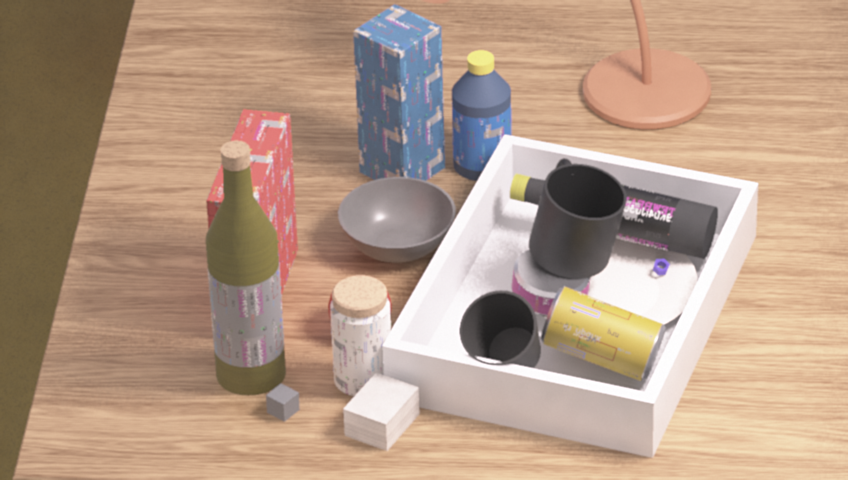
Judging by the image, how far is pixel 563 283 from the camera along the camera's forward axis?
12.578ft

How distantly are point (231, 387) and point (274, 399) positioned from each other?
6.6cm

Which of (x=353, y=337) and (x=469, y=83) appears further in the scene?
(x=469, y=83)

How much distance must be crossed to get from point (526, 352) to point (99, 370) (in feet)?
1.570

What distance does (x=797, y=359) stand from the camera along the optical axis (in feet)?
12.495

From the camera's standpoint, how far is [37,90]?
5840 millimetres

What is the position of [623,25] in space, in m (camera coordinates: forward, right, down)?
(4.324, 0.245, -0.264)

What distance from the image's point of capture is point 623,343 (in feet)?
12.269

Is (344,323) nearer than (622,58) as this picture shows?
Yes

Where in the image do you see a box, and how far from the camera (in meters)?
(399, 96), 3.975 meters

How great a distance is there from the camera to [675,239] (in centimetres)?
389.2

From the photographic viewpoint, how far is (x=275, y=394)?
3.745 m

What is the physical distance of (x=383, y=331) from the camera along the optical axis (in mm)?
3728

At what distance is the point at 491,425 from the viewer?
3734 millimetres

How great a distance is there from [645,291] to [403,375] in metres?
0.322

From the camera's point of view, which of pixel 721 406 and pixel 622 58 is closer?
pixel 721 406

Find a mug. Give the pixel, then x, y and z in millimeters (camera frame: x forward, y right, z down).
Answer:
[577, 220], at (3783, 165, -21)

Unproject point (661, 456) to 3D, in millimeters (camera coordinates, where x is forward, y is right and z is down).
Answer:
(3688, 249, 227)

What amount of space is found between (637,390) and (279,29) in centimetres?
81.5
